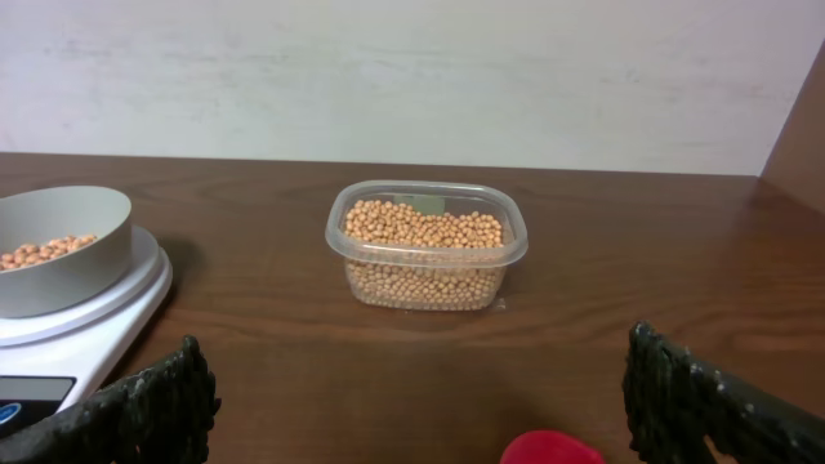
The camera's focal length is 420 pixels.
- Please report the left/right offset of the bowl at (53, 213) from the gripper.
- left by 28.7 cm
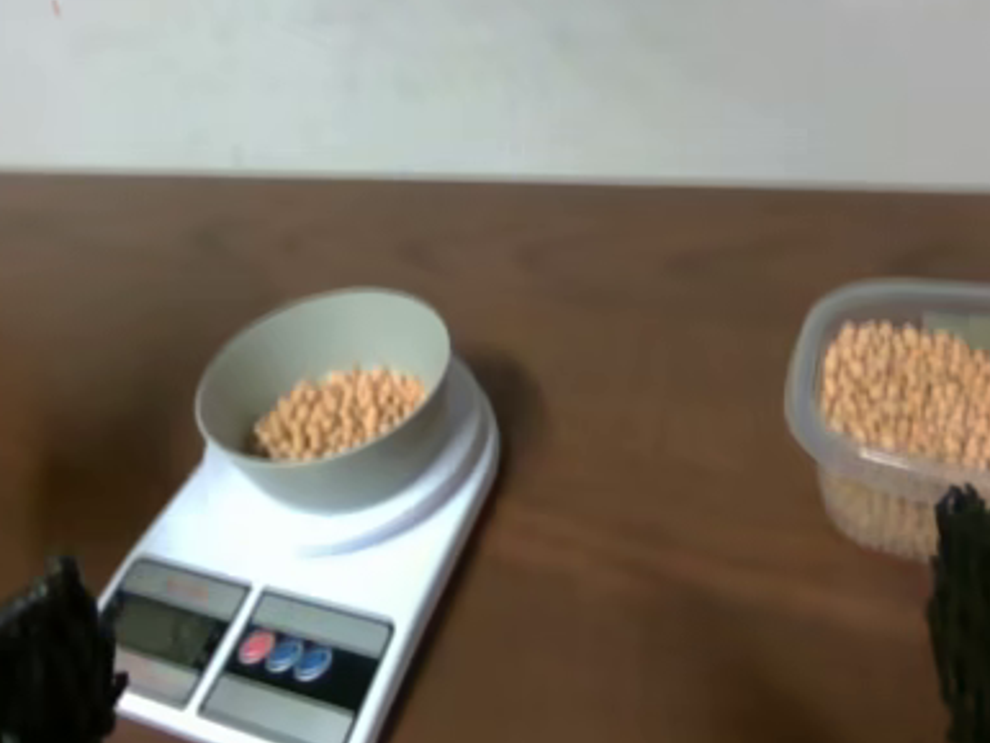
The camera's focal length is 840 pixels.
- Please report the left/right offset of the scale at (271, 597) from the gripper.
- left by 9.6 cm
